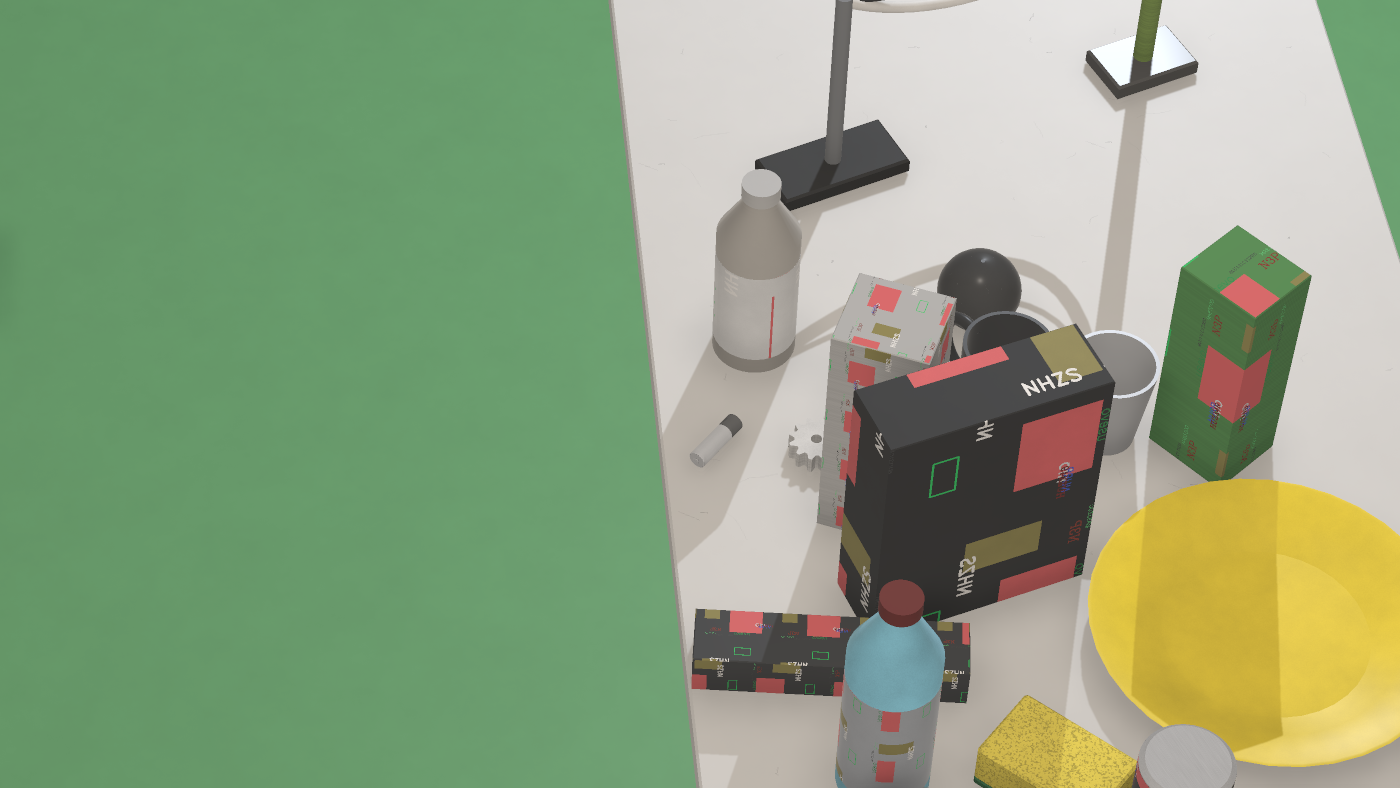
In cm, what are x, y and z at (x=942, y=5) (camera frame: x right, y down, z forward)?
(19.5, -31.2, 266.8)

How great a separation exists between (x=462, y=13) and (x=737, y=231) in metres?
1.752

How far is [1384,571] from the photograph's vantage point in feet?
8.105

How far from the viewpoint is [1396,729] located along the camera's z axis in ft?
7.759

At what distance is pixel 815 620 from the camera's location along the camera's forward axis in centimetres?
239.9

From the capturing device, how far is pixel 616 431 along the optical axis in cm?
373.8

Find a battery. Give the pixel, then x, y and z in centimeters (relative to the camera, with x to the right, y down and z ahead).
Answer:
(715, 440), at (1.2, 3.6, 254.1)

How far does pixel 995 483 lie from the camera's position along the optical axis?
7.703ft

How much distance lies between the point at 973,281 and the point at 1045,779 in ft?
1.501

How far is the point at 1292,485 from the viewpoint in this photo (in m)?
2.513

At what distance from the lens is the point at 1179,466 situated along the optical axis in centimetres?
255.2

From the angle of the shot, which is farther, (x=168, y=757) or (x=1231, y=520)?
(x=168, y=757)

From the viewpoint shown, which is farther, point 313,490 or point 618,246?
point 618,246

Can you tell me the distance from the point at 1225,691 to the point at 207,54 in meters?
2.094

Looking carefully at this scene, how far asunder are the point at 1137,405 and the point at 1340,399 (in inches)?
7.67

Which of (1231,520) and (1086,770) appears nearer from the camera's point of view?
(1086,770)

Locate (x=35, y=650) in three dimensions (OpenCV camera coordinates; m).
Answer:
(-0.703, 0.271, 3.516)

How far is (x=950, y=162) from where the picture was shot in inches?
108.98
